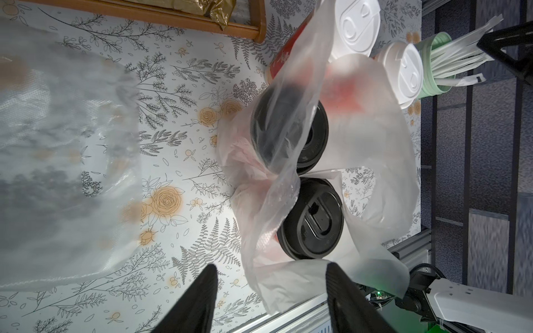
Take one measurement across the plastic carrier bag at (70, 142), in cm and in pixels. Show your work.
Real size ≈ 28.0 cm
Endpoints: (70, 49), (70, 282)
Size in the image = 282 - 49 = 233 px
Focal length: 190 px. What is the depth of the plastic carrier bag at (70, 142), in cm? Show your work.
Distance = focal length · real size / size in the image = 190 · 28.0 / 233 = 22.8 cm
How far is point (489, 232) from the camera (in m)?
0.55
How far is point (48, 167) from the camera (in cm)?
23.0
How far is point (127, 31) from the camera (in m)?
0.26
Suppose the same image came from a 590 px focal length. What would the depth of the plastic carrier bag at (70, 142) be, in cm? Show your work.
Distance = focal length · real size / size in the image = 590 · 28.0 / 233 = 70.9 cm
